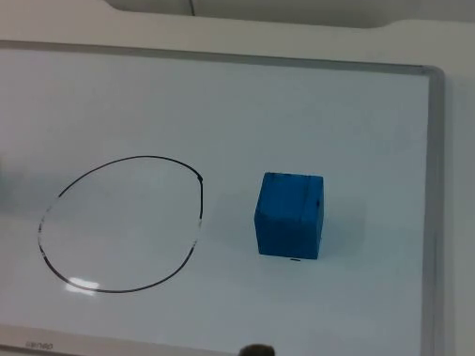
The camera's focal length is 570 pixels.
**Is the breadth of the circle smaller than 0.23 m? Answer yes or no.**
Yes.

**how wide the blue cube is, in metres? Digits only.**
0.052

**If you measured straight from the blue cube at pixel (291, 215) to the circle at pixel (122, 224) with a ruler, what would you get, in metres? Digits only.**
0.165

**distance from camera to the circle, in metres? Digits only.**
0.505

